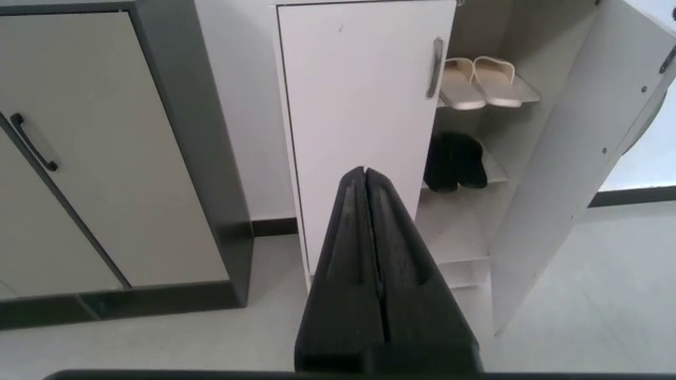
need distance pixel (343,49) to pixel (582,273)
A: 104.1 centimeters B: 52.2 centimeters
A
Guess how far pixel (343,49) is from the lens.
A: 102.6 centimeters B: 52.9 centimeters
B
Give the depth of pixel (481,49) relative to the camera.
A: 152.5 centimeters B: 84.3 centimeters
B
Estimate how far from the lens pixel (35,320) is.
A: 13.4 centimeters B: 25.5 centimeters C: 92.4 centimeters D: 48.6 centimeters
C
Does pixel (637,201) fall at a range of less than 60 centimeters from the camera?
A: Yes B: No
B
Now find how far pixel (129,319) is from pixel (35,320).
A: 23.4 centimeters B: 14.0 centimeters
A
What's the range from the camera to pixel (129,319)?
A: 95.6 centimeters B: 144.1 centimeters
A
